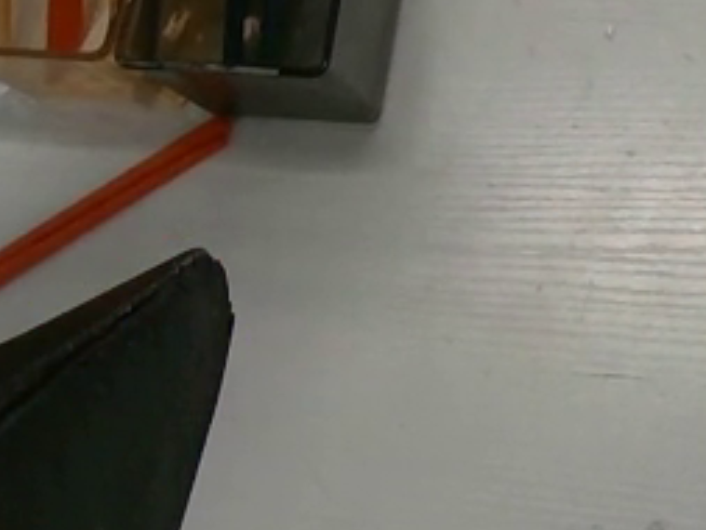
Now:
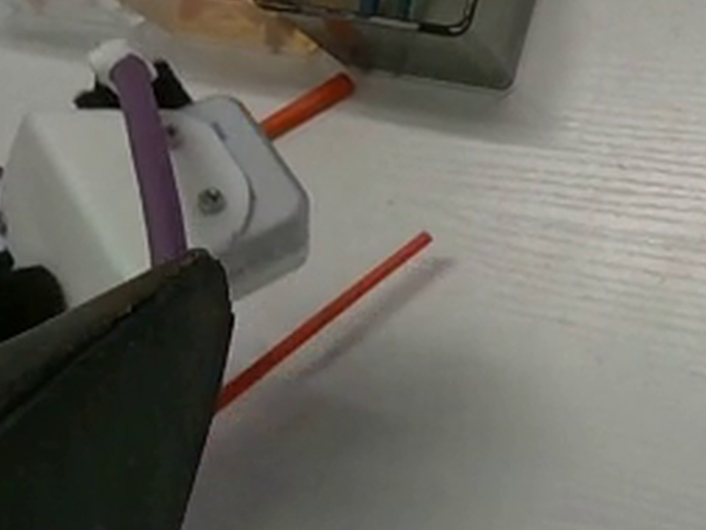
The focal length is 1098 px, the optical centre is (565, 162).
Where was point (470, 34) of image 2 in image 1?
[331, 74]
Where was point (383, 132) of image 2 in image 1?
[258, 176]
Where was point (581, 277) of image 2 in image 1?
[462, 294]
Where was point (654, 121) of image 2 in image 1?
[517, 139]
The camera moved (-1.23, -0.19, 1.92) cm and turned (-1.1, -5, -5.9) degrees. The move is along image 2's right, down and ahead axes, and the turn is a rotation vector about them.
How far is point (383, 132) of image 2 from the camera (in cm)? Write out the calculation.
In image 1: (258, 176)
Lens distortion: small
Without the rotation = (258, 176) rotated by (1.1, 5, 5.9) degrees = (360, 129)
Parallax in x = 360 − 383 = -23 px
Pixels from centre = 360 − 565 = -205 px
Depth = (focal length × move right − pixels from centre × move ahead) ÷ parallax = (1098 × (-1.23) − (-205) × 1.92) ÷ (-23) = (-1350.54 − (-393.6)) ÷ (-23) = -956.94 ÷ (-23) = 41.6 cm
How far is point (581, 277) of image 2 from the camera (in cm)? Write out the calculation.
In image 1: (462, 294)
Lens distortion: small
Without the rotation = (462, 294) rotated by (1.1, 5, 5.9) degrees = (546, 266)
Parallax in x = 546 − 581 = -35 px
Pixels from centre = 546 − 565 = -19 px
Depth = (focal length × move right − pixels from centre × move ahead) ÷ parallax = (1098 × (-1.23) − (-19) × 1.92) ÷ (-35) = (-1350.54 − (-36.48)) ÷ (-35) = -1314.06 ÷ (-35) = 37.5 cm
